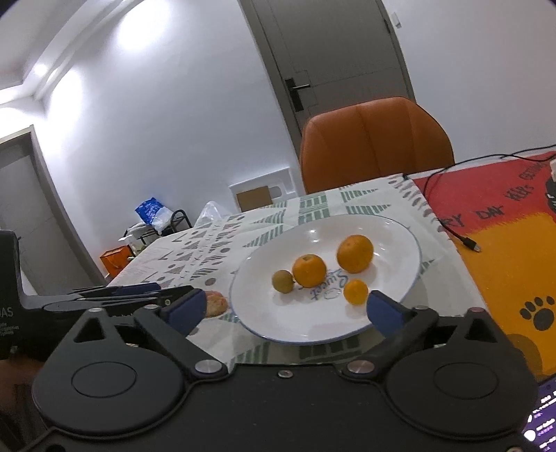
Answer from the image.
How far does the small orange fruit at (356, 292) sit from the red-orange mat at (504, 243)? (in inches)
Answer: It's about 8.0 inches.
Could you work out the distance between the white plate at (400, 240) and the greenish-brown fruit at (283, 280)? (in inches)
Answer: My estimate is 5.4 inches.
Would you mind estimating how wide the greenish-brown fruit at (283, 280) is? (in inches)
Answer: 1.0 inches
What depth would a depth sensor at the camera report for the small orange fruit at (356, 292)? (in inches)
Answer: I'd say 9.3 inches.
